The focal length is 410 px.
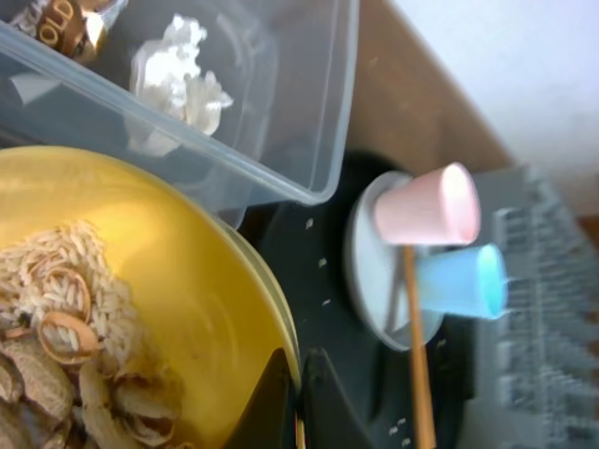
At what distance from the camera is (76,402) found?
0.123m

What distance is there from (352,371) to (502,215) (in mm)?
324

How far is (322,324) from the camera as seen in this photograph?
0.352m

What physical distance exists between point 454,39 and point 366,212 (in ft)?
1.168

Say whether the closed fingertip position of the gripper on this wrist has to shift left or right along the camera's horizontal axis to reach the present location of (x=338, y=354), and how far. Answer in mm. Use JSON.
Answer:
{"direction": "right", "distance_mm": 35}

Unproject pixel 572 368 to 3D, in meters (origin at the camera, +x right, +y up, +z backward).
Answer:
(0.471, -0.249, -0.688)

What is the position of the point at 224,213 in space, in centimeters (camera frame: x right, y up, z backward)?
(-5.5, 0.8, -29.4)

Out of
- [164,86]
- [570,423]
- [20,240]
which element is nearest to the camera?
[20,240]

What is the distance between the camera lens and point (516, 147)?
0.823 metres

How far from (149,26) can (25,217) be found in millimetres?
207

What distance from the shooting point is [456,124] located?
2.122 ft

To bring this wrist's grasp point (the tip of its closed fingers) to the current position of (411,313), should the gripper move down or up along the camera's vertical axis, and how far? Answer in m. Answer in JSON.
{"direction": "down", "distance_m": 0.059}

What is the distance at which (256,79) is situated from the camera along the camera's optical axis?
0.341 metres

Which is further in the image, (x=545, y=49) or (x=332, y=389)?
(x=545, y=49)

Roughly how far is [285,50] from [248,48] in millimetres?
32

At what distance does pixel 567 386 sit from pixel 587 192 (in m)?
0.505

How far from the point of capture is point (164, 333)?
125 mm

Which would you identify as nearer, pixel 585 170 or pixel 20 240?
pixel 20 240

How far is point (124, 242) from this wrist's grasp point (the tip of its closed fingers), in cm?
6.6

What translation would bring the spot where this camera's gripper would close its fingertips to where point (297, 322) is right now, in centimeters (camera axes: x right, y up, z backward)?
(-0.1, -4.6, -23.7)

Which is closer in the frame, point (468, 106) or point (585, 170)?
point (468, 106)

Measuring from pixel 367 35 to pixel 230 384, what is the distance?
478 millimetres

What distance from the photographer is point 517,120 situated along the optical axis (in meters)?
0.743

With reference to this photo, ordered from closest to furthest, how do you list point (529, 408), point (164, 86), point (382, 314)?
point (164, 86)
point (382, 314)
point (529, 408)

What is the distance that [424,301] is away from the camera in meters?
0.445

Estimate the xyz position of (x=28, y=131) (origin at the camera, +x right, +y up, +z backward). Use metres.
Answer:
(-0.141, 0.048, -0.210)

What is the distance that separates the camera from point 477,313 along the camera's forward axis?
1.335 feet
